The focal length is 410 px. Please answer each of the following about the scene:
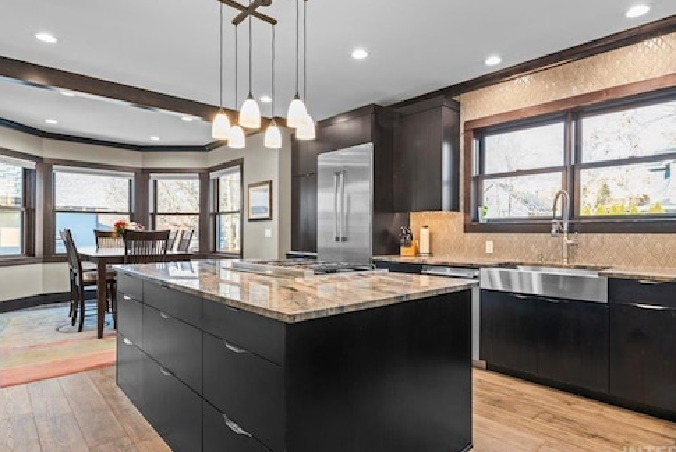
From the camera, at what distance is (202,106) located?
198 inches

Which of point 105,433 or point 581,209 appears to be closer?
point 105,433

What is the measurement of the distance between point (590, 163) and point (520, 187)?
65 cm

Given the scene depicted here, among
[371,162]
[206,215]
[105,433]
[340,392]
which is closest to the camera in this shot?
[340,392]

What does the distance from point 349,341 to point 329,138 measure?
402 cm

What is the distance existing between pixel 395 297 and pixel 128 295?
2.06 metres

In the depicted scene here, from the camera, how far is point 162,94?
15.3 ft

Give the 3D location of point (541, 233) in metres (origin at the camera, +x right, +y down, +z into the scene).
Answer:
(1.83, 0.07, 3.67)

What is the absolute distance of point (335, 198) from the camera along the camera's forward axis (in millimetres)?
5060

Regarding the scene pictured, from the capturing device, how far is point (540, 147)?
384 cm

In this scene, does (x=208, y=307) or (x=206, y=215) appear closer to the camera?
(x=208, y=307)

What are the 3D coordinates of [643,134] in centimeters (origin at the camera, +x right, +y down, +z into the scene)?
(240, -72, 321)

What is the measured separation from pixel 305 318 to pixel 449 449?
123 cm

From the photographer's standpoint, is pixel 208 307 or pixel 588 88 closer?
pixel 208 307

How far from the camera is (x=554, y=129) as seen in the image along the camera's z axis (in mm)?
3744

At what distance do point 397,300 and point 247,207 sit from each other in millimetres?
5149

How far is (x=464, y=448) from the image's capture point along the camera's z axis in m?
2.13

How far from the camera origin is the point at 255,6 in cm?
243

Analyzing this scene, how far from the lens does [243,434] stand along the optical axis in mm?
1562

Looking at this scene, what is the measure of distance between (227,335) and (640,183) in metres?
3.31

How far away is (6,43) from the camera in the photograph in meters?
3.47

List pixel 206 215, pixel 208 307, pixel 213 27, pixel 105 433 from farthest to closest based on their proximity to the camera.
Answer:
pixel 206 215, pixel 213 27, pixel 105 433, pixel 208 307

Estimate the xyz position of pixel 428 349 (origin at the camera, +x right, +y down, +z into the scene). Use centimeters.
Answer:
(42, 57, 190)
